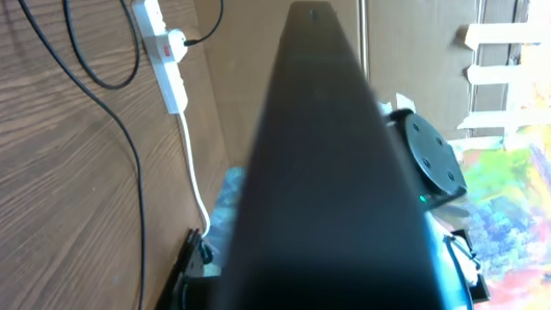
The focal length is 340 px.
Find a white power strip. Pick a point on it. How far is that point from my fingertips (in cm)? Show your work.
Where the fingertips would meet: pixel (278, 267), depth ≈ 9.5 cm
White power strip: pixel (163, 42), depth ≈ 57.0 cm
Ahead = object depth − fingertip depth = 57.0 − 9.5 = 47.5 cm
Right of the fingertips ≈ -19.8 cm
Down from the fingertips ≈ -21.2 cm
Total distance = √(ahead² + right² + down²) = √(47.5² + (-19.8)² + (-21.2)²) = 55.7 cm
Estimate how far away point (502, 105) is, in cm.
99.4
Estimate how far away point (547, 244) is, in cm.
121.6
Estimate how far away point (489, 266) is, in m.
1.266
